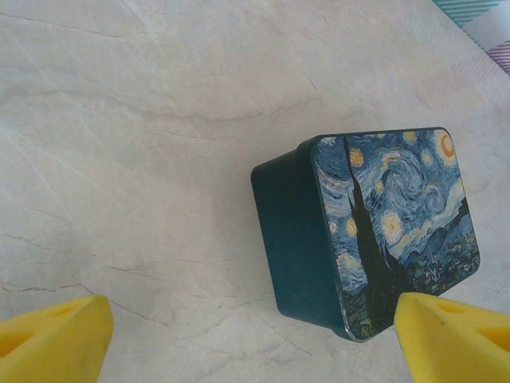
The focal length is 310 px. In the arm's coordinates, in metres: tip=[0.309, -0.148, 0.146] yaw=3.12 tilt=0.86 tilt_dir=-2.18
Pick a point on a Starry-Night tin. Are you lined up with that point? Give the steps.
Starry-Night tin: pixel (365, 217)
Going straight down, the gripper lands at: (143, 287)
Offset right in the image ≈ 0.118 m
Offset up in the image ≈ 0.043 m
Image right, in the arm's axes = (cos(yaw), sin(yaw)) = (cos(3.12), sin(3.12)) = (-1.000, 0.022)
Image up, in the arm's axes = (-sin(yaw), cos(yaw)) = (-0.022, -1.000)
Move = offset right · image right + offset up · image up = 0.118 · (-1.000, 0.022) + 0.043 · (-0.022, -1.000) = (-0.119, -0.040) m
Goal = tip + move = (0.309, -0.148) + (-0.119, -0.040) = (0.190, -0.188) m
Distance to move = √((-0.119)² + (-0.040)²) = 0.126 m
Lined up (within 0.02 m)? 0.126 ≥ 0.02, so no
